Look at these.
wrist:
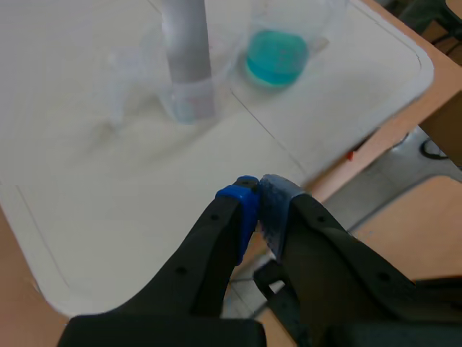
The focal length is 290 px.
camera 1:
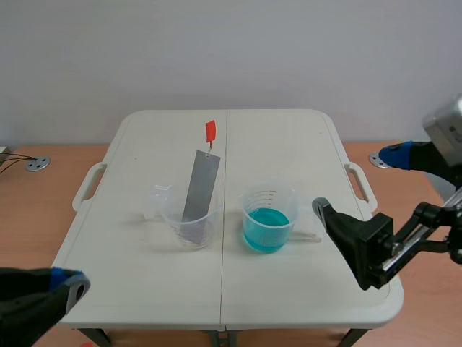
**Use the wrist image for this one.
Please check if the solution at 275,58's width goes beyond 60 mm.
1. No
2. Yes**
2

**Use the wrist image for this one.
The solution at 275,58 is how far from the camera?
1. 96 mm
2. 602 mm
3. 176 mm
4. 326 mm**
4

